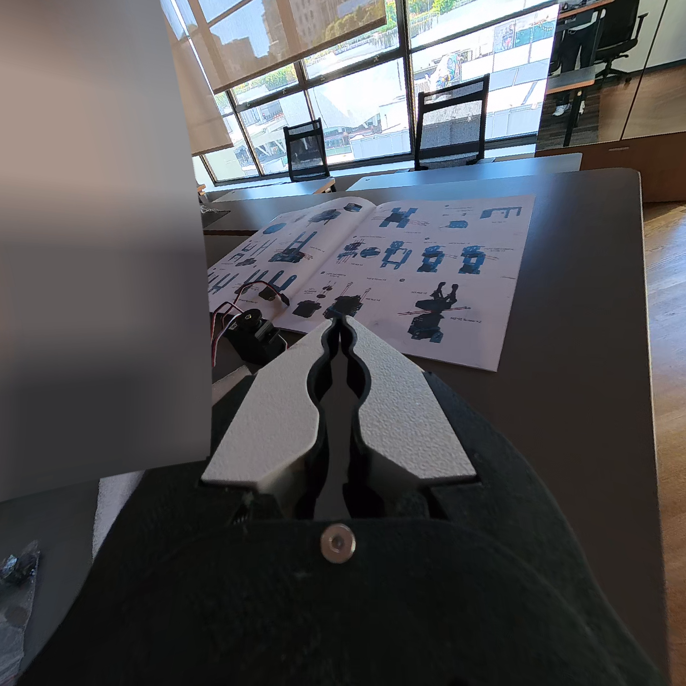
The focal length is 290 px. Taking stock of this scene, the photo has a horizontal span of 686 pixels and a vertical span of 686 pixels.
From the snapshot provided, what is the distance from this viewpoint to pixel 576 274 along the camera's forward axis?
232mm

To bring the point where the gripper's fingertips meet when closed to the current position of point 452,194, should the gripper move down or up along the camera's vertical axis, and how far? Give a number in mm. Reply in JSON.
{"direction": "up", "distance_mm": 197}

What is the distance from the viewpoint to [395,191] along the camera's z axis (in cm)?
47.1

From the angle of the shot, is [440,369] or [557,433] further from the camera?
[440,369]

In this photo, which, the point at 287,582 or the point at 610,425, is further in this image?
the point at 610,425

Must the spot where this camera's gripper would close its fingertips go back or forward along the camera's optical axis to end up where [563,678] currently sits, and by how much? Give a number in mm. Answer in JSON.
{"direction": "back", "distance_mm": 116}

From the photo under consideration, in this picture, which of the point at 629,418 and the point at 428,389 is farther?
the point at 629,418

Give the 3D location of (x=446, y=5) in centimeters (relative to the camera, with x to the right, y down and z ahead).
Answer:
(83.7, -272.0, 232.0)

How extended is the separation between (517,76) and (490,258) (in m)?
3.285

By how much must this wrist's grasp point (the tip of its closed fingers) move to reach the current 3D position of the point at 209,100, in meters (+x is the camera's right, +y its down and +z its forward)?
(-1.795, -3.260, 3.733)

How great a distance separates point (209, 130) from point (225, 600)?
5572 mm

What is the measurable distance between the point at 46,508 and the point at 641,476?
1.161ft

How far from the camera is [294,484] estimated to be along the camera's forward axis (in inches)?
2.76

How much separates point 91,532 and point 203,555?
0.670 ft

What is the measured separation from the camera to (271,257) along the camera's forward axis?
0.388 m

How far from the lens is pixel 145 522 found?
5.7 centimetres

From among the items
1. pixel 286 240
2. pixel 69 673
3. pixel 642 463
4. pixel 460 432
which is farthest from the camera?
pixel 286 240

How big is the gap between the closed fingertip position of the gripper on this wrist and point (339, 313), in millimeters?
123

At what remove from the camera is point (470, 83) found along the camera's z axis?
5.726ft

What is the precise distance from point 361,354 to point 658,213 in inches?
115.89

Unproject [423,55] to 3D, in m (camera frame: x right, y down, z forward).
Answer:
(0.724, -2.594, 2.597)

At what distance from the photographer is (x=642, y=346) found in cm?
17.5

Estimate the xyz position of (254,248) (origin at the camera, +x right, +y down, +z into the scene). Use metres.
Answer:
(-0.139, -0.150, 0.454)

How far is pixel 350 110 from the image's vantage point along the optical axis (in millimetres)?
3219

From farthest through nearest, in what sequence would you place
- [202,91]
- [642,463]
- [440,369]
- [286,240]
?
[202,91]
[286,240]
[440,369]
[642,463]

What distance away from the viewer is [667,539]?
831mm

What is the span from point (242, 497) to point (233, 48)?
4.919 metres
